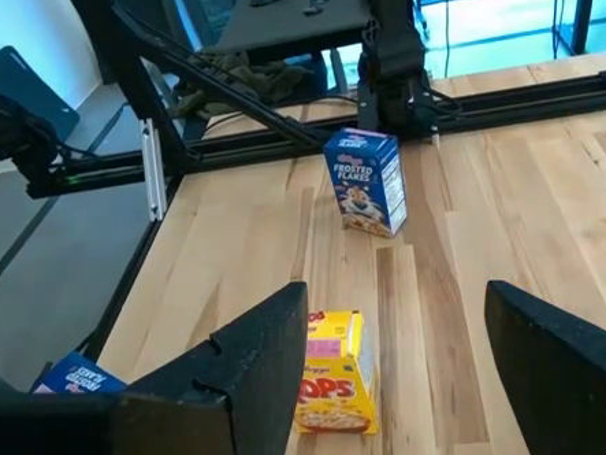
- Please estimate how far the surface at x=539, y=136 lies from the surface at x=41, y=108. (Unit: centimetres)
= 351.8
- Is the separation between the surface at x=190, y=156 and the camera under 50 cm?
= No.
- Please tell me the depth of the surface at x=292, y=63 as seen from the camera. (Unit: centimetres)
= 124.2
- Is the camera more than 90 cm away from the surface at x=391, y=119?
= No.
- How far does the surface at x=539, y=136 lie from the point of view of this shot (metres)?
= 0.600
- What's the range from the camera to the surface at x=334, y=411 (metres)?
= 0.359
